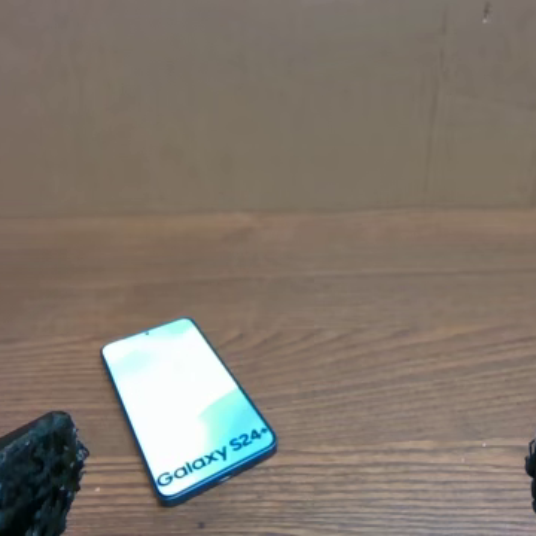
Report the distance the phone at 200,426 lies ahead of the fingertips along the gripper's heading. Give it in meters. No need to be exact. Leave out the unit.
0.16
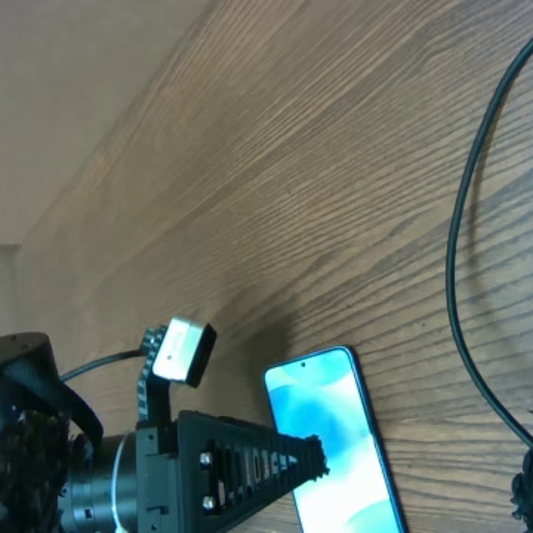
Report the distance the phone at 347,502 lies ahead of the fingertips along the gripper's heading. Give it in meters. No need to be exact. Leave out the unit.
0.16
